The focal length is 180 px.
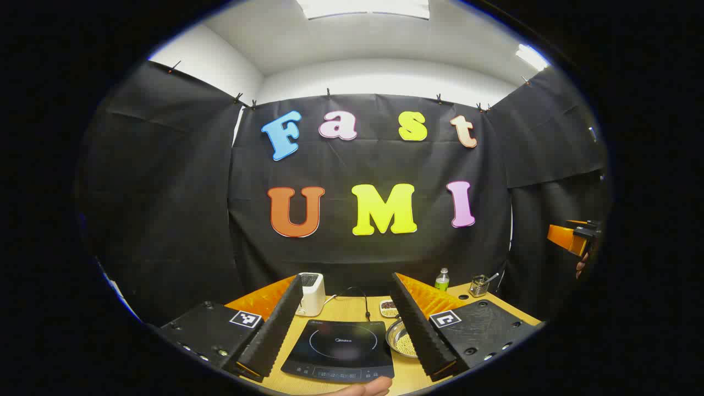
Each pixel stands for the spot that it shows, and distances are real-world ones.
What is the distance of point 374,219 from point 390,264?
270 millimetres

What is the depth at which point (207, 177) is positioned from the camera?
694mm

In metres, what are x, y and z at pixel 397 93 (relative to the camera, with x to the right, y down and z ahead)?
(0.332, -0.850, 0.985)

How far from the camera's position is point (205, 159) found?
0.681m

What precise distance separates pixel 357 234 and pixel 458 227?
0.533 metres

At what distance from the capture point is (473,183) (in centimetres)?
80.6

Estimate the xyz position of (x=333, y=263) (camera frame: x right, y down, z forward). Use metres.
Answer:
(-0.083, 0.348, 0.810)

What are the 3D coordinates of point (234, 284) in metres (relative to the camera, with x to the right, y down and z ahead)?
(-0.636, 0.526, 0.709)

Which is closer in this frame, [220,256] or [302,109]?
[220,256]

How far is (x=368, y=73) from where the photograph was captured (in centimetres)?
102.4

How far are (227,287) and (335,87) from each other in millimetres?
1582

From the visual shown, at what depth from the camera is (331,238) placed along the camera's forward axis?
32.89 inches

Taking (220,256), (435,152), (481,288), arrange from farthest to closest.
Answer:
(435,152) > (220,256) > (481,288)

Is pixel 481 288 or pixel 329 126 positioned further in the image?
pixel 329 126

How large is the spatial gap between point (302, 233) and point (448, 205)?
764mm

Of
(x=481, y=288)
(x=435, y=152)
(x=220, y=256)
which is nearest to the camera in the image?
(x=481, y=288)

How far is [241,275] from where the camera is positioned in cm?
76.8

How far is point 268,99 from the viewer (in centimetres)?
102.8

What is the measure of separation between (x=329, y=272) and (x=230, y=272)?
0.550 meters

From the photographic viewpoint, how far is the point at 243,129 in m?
0.912

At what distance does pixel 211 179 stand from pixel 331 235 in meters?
0.734

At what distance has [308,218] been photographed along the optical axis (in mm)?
856

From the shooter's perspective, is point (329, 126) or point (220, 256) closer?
point (220, 256)
